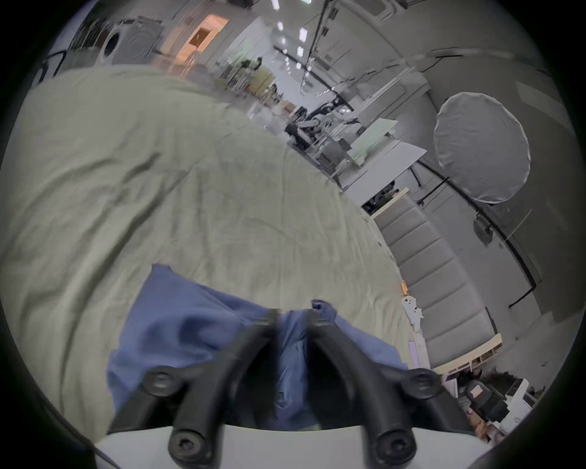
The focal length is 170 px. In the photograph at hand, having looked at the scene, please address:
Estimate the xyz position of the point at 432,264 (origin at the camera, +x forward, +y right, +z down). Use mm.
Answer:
(746, 762, 163)

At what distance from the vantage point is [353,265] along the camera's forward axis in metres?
0.48

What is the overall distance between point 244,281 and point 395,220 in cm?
118.8

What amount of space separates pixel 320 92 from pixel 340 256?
7357 millimetres

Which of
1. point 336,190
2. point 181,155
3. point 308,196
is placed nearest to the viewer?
point 181,155

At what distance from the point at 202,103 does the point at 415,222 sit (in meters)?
1.28

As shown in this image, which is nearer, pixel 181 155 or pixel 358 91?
pixel 181 155

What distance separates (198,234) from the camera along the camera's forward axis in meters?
0.19

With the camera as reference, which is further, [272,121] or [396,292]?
[272,121]

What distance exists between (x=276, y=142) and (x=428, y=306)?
1.10 meters

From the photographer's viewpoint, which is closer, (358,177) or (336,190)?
(336,190)

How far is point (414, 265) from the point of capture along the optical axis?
0.83 meters

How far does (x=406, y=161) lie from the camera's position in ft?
7.82

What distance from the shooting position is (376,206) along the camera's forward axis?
5148 mm

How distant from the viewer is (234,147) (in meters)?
0.40

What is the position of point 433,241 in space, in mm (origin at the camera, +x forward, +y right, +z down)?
(797, 816, 36)

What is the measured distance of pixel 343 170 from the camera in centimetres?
422.9

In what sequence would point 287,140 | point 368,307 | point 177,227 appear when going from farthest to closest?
point 287,140, point 368,307, point 177,227

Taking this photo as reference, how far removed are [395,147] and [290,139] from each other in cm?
217.5

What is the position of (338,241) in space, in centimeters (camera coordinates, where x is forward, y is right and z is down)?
(50.5, 13.5, 1.8)

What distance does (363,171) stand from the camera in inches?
134.56

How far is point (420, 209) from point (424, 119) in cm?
692.4

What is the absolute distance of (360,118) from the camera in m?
4.63
